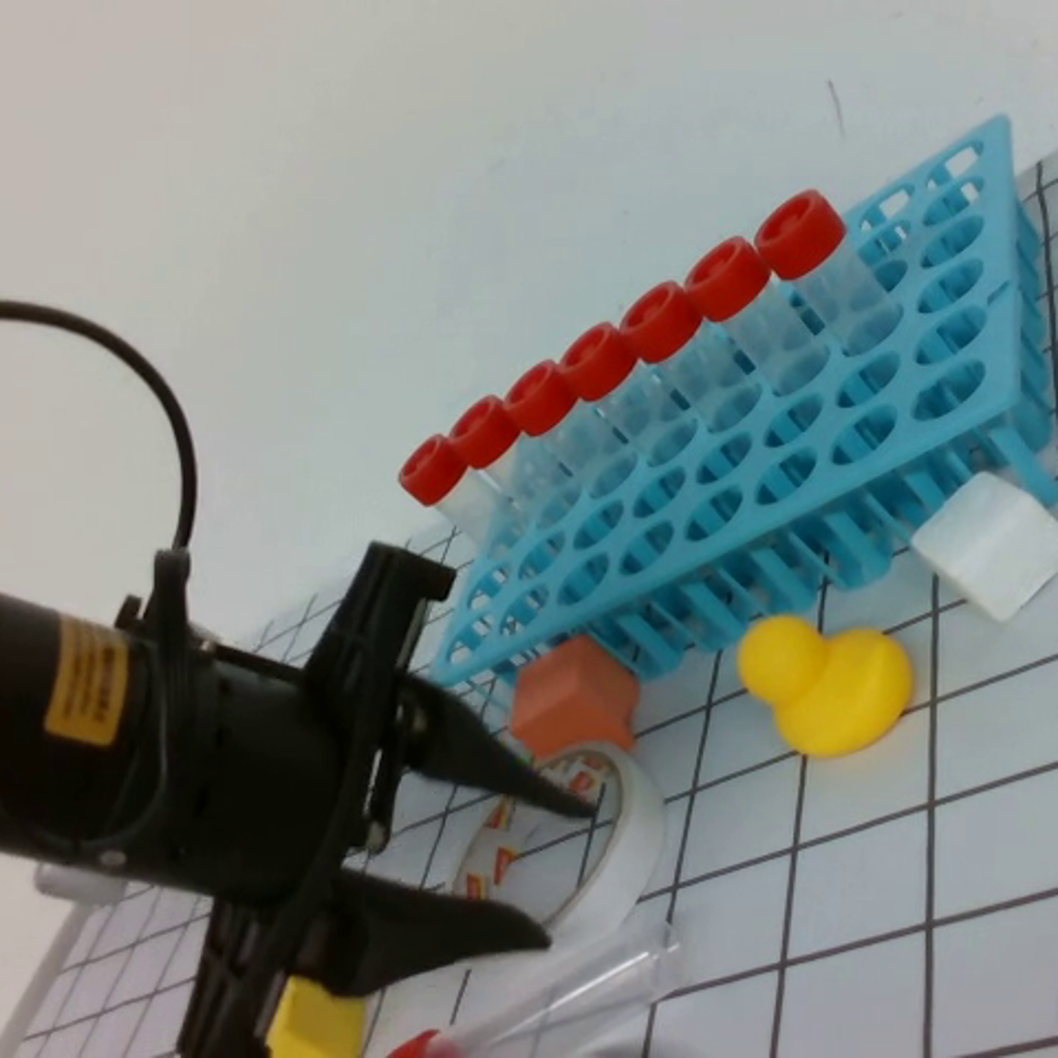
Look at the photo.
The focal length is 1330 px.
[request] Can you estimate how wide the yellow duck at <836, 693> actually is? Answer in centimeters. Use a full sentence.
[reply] The width across the yellow duck at <836, 693> works out to 4.9 cm.
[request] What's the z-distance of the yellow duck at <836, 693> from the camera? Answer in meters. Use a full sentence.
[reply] The yellow duck at <836, 693> has a depth from the camera of 0.394 m.
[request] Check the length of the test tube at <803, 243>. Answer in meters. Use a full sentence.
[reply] Taking its longest dimension, the test tube at <803, 243> measures about 0.058 m.
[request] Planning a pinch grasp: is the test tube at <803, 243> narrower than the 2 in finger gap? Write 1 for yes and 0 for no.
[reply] 1
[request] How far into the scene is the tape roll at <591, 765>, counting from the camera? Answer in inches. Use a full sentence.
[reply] The tape roll at <591, 765> sits 18.0 in from the camera.
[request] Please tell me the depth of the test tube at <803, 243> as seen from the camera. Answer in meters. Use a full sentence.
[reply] Seen from the camera, the test tube at <803, 243> lies at a depth of 0.438 m.
